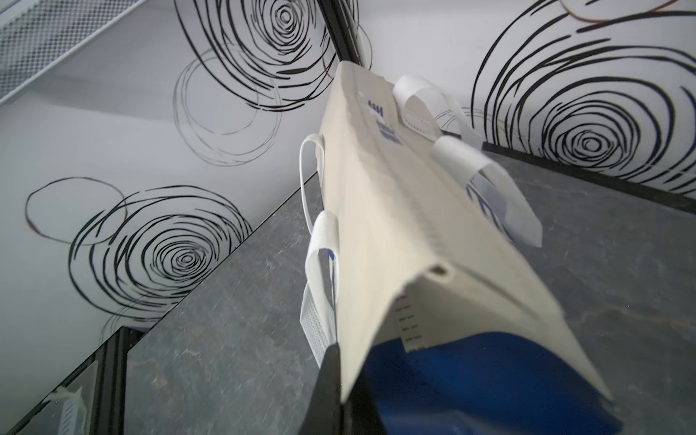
- Checking: how far is point (315, 247) from my camera right now? I need it in centimeters. Reply in plain English.
- Estimated at 10.6cm.
- i need the depth for point (136, 161)
I need it in centimeters. Reply in plain English.
- Depth: 42.1cm.
- how far point (54, 224) from point (315, 247)
I need it in centimeters. Reply in plain English.
- 54.0cm
- is point (98, 319) closer than 100cm to the camera
Return a boolean.
- True
